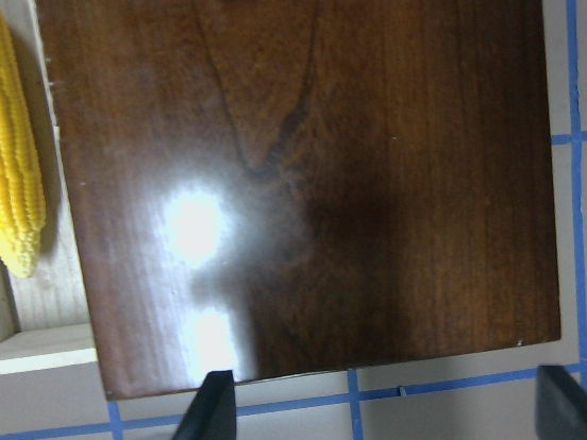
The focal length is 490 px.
(1) left/right distance from the fingertips to the corn @ (22, 197)
Solution: It comes to 22.1 centimetres left.
(2) How far ahead, along the approach direction, is the corn @ (22, 197) from the gripper fingers?
Solution: 16.2 centimetres ahead.
(3) How much up-down offset separates the corn @ (22, 197) from the TCP's approach line in the tool frame?
Solution: About 4.2 centimetres up.
